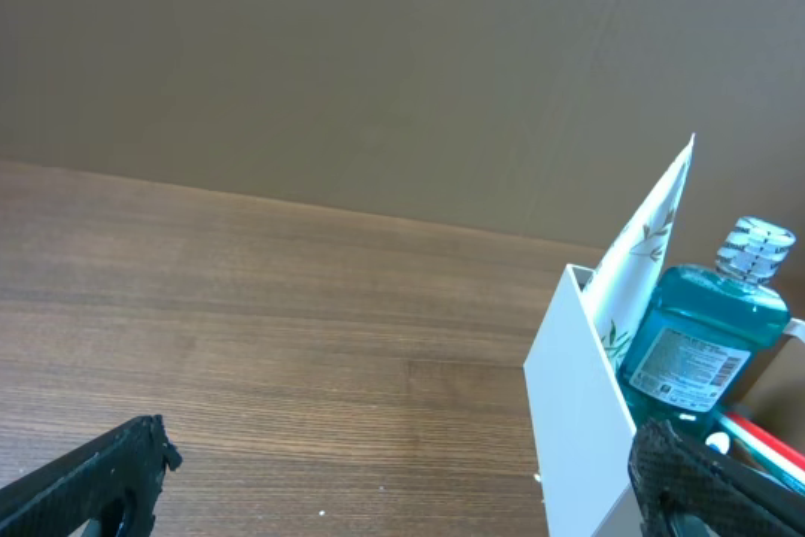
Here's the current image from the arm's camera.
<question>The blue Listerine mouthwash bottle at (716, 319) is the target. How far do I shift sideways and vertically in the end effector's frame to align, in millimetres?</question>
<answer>right by 202 millimetres; down by 92 millimetres</answer>
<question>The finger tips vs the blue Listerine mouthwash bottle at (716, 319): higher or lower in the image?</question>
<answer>lower</answer>
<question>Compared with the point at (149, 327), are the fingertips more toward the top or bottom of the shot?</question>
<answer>bottom</answer>
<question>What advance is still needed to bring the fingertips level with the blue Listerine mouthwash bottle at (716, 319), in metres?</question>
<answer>~0.192 metres</answer>
